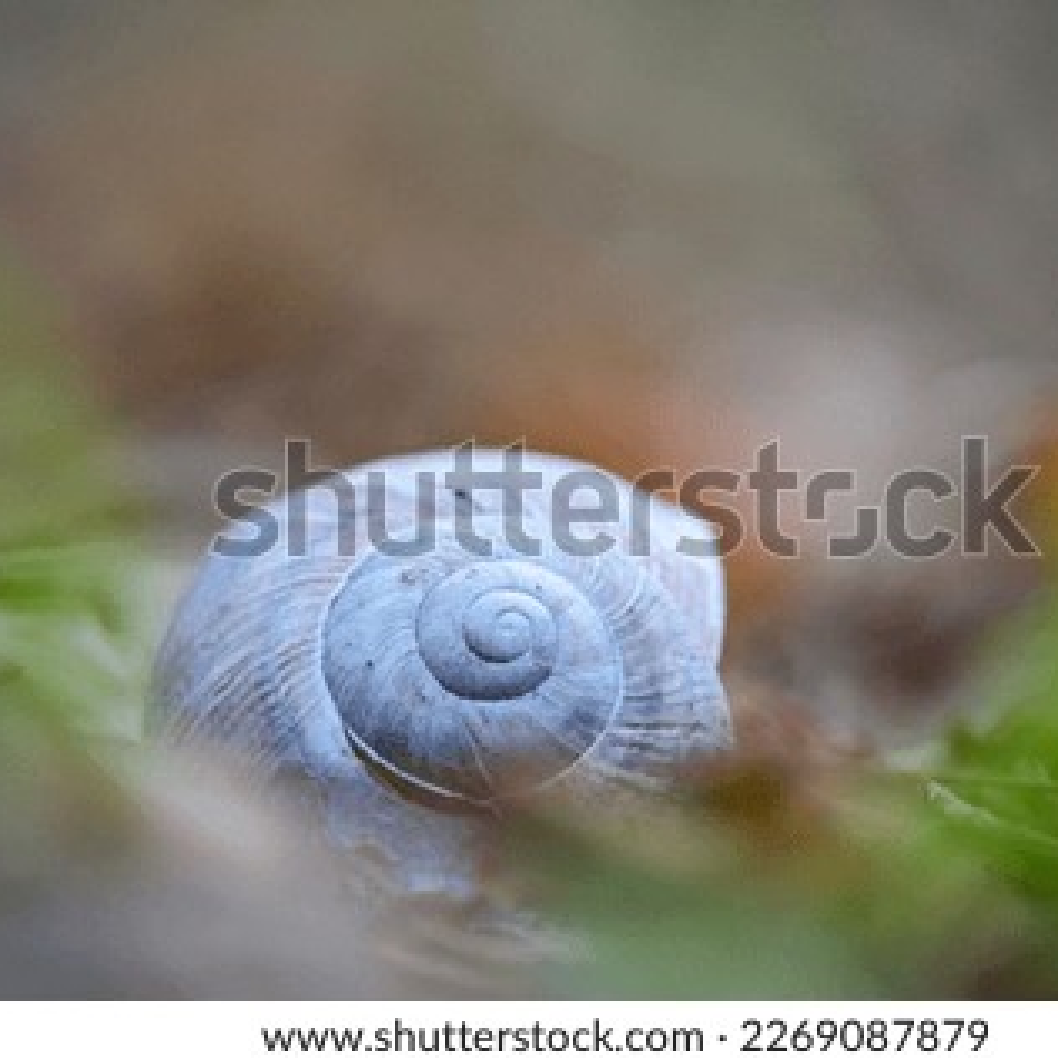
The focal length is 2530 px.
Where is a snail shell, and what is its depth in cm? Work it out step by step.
Pixel: (453, 651)
Edges: (159, 671), (721, 637)
Apparent size = √((721 - 159)² + (671 - 637)²) = 563 px
True size ≈ 3.5 cm
Distance = focal length × true size / apparent size = 2530 × 3.5 / 563 = 15.7 cm
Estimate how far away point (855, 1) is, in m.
0.163
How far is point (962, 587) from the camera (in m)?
0.161
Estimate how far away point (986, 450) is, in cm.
16.1
